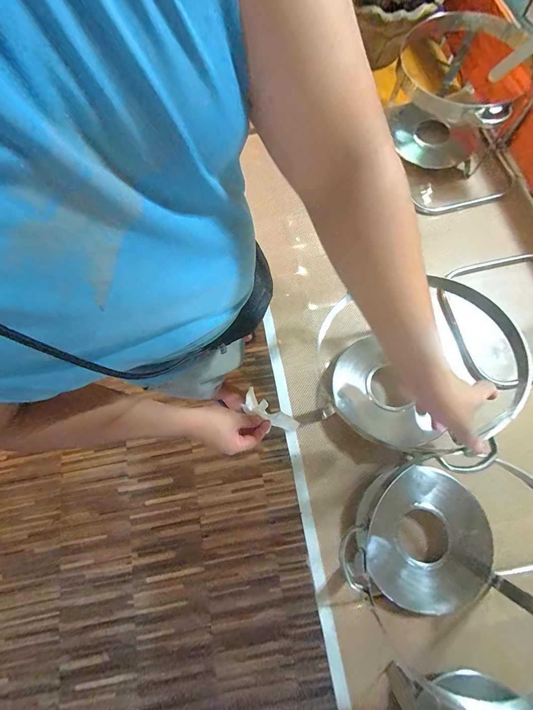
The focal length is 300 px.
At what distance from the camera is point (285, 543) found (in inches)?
47.72

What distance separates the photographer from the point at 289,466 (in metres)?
1.295

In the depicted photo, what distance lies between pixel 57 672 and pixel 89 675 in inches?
8.17

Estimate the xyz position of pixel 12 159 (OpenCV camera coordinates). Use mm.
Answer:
(-126, -97, 147)

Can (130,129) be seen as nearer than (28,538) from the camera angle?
Yes

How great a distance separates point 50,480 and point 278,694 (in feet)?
4.013

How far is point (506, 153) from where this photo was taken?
816 mm

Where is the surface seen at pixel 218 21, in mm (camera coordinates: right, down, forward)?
(-29, -199, 177)

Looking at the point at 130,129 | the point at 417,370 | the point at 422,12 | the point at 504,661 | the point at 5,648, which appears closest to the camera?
the point at 130,129

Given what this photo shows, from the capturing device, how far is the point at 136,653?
47.40 inches

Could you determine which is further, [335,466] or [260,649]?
[260,649]

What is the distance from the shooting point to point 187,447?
1364mm

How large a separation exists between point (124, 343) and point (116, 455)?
1.253 m

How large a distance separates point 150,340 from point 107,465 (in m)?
1.245

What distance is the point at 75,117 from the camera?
0.162 metres

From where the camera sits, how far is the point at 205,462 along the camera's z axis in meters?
1.345

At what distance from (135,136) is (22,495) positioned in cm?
164.7

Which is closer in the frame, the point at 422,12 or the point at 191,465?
the point at 422,12

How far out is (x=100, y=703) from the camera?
111.6cm

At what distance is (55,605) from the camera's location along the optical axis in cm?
116.4

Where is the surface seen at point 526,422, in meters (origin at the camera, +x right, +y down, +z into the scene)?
(0.613, 0.158, 0.700)

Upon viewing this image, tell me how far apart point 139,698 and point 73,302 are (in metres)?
1.727

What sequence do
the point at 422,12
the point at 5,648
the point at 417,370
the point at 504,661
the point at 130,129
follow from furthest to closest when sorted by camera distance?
the point at 5,648 → the point at 422,12 → the point at 504,661 → the point at 417,370 → the point at 130,129
